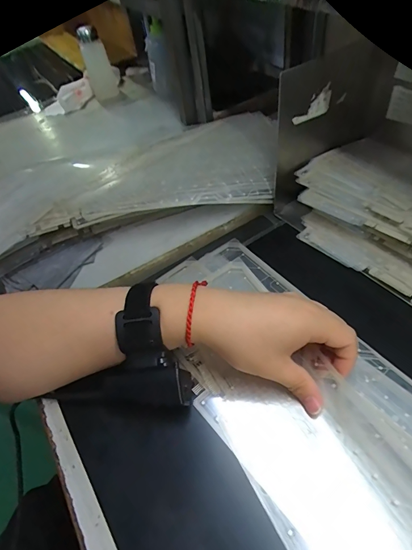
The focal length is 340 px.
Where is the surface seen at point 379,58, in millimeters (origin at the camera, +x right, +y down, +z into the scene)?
(218, -272, 427)

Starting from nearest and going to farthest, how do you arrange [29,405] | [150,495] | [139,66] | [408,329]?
[150,495] → [408,329] → [29,405] → [139,66]

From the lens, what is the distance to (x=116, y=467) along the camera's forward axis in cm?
27.0

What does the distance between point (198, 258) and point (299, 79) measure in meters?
0.223

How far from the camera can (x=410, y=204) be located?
1.175 ft

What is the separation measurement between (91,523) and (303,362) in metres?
0.210

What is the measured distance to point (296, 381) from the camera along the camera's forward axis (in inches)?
10.93

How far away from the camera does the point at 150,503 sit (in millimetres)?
255

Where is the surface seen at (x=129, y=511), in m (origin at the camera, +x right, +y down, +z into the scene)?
(-0.056, 0.175, 0.252)

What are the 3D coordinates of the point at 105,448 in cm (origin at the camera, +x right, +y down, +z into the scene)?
(-8.3, 14.2, 28.1)

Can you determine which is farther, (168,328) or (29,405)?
(29,405)

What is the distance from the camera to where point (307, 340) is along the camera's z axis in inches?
10.57

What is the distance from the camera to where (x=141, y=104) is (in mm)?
782

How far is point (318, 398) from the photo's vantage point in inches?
11.00

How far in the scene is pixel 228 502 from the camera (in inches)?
9.83

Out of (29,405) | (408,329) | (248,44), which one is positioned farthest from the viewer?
(29,405)

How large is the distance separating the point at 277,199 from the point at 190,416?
29.4 centimetres

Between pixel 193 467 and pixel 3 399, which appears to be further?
pixel 3 399

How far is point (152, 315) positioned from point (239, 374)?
0.104 meters

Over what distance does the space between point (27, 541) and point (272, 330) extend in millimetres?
411

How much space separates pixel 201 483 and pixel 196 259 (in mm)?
240

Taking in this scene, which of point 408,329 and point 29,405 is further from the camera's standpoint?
point 29,405

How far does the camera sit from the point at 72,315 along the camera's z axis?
282 millimetres
